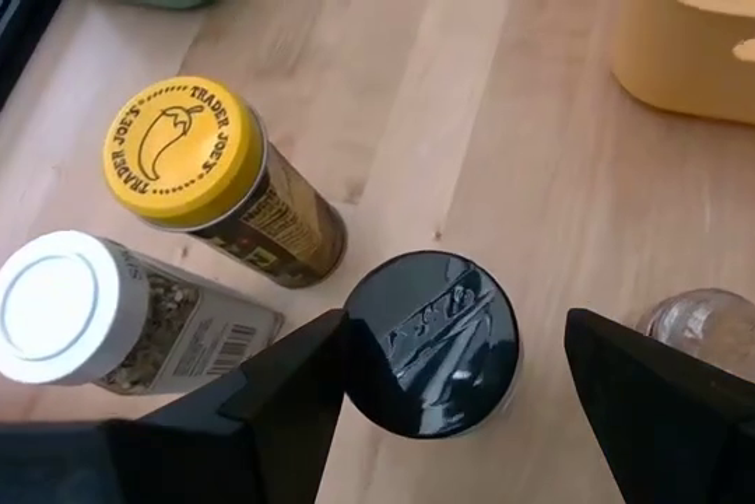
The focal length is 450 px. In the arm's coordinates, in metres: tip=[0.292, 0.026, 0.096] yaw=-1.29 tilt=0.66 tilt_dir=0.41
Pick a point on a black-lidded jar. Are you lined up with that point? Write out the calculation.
Black-lidded jar: at (431, 343)
Where the gripper would land if it went straight down: (453, 335)
Offset right in the picture ≈ -0.005 m
Offset up in the picture ≈ -0.002 m
Picture right, in the arm's axes = (cos(yaw), sin(yaw)) = (cos(-1.29), sin(-1.29)) = (0.277, -0.961)
Picture up, in the arm's axes = (-sin(yaw), cos(yaw)) = (0.961, 0.277)
Move = offset right × picture right + offset up × picture up = -0.005 × (0.277, -0.961) + (-0.002) × (0.961, 0.277) = (-0.003, 0.004) m
Goal = tip + move = (0.292, 0.026) + (-0.003, 0.004) = (0.289, 0.030) m
Distance to move = √((-0.003)² + 0.004²) = 0.005 m
Lined up (within 0.02 m)? 0.005 < 0.02, so yes
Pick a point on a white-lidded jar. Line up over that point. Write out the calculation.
White-lidded jar: at (56, 304)
Where the gripper would land if it went straight down: (453, 335)
Offset right in the picture ≈ -0.111 m
Offset up in the picture ≈ 0.010 m
Picture right, in the arm's axes = (cos(yaw), sin(yaw)) = (cos(-1.29), sin(-1.29)) = (0.277, -0.961)
Picture up, in the arm's axes = (-sin(yaw), cos(yaw)) = (0.961, 0.277)
Move = offset right × picture right + offset up × picture up = -0.111 × (0.277, -0.961) + 0.010 × (0.961, 0.277) = (-0.021, 0.109) m
Goal = tip + move = (0.292, 0.026) + (-0.021, 0.109) = (0.271, 0.135) m
Distance to move = √((-0.021)² + 0.109²) = 0.111 m
Lined up to begin with (within 0.02 m)? 0.111 ≥ 0.02, so no
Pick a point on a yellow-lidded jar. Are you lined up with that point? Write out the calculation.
Yellow-lidded jar: at (183, 151)
Where the gripper would land if it went straight down: (453, 335)
Offset right in the picture ≈ -0.077 m
Offset up in the picture ≈ 0.054 m
Picture right, in the arm's axes = (cos(yaw), sin(yaw)) = (cos(-1.29), sin(-1.29)) = (0.277, -0.961)
Picture up, in the arm's axes = (-sin(yaw), cos(yaw)) = (0.961, 0.277)
Move = offset right × picture right + offset up × picture up = -0.077 × (0.277, -0.961) + 0.054 × (0.961, 0.277) = (0.031, 0.089) m
Goal = tip + move = (0.292, 0.026) + (0.031, 0.089) = (0.323, 0.115) m
Distance to move = √(0.031² + 0.089²) = 0.094 m
Lined up (within 0.02 m)? 0.094 ≥ 0.02, so no
